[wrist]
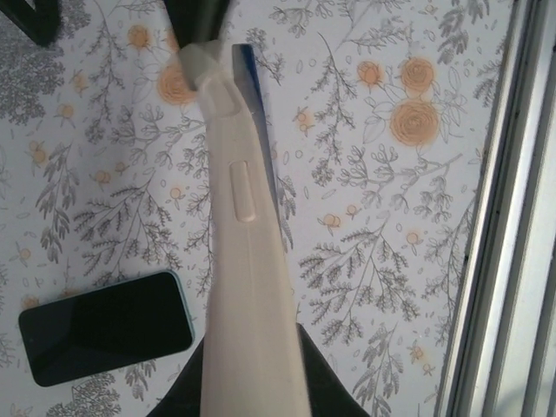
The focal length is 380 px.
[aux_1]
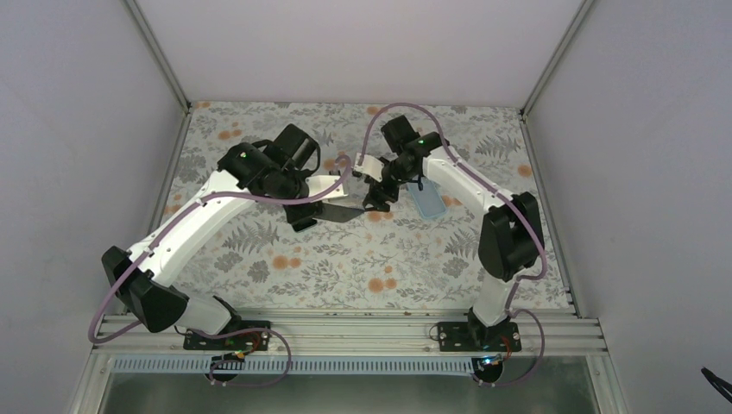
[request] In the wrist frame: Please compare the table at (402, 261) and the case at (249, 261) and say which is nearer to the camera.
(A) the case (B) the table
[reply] A
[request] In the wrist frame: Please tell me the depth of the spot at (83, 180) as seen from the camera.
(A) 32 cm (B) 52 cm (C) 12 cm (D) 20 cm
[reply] A
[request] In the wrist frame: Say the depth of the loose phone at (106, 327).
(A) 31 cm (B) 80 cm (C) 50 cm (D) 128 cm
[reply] A
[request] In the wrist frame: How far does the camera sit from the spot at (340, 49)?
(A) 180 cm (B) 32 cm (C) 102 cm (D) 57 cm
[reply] B
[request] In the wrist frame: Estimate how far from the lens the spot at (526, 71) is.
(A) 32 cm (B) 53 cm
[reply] A
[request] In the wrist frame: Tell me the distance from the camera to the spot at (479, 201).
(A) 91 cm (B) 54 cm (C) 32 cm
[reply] C
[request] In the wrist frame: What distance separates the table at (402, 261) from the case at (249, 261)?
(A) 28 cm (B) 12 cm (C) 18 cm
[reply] A
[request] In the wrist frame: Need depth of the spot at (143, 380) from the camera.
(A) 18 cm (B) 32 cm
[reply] B
